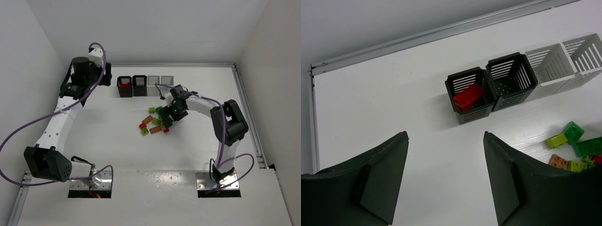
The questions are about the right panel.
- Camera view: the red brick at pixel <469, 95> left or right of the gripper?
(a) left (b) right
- (b) right
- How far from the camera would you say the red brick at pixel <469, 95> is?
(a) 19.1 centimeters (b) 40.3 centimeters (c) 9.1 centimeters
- (b) 40.3 centimeters
